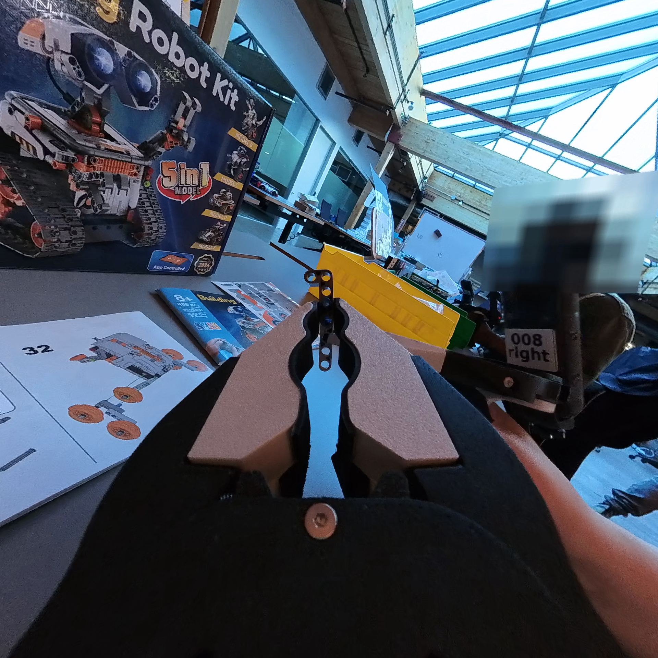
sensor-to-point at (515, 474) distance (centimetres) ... 6.1
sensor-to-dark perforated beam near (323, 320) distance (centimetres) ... 14.0
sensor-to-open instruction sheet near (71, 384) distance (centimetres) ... 16.1
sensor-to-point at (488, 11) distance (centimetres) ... 409.3
